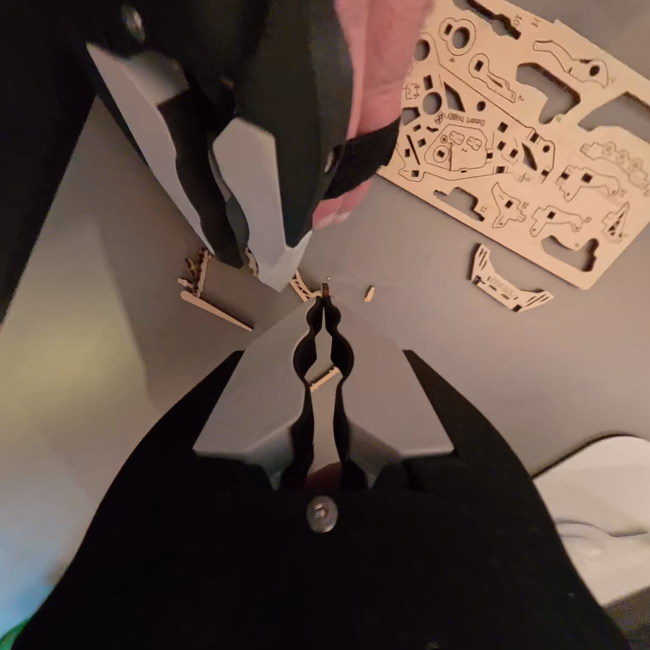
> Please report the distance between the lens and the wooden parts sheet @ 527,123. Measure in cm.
Estimated at 14.0 cm.
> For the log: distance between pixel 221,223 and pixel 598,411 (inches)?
Approximately 11.0 in.
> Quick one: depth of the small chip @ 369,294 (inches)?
Maybe 7.0 in.
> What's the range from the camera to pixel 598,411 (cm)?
The camera is 19.5 cm from pixel 598,411.
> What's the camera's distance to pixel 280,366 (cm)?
About 8.8 cm.
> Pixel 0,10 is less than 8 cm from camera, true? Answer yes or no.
No
